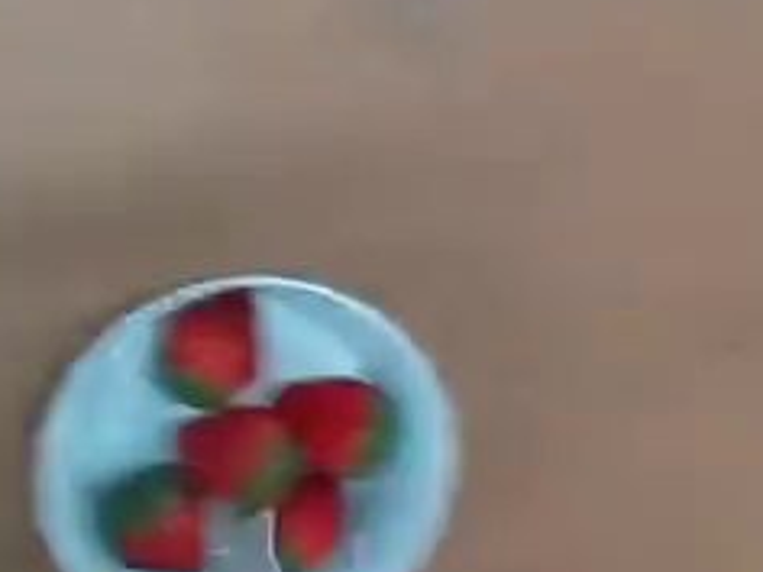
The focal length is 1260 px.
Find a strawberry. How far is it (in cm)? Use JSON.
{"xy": [341, 418], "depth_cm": 38.6}
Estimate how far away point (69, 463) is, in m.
0.361
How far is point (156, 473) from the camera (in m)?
0.382
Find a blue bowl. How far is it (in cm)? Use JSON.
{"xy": [111, 424], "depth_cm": 38.1}
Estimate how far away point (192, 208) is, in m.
0.388
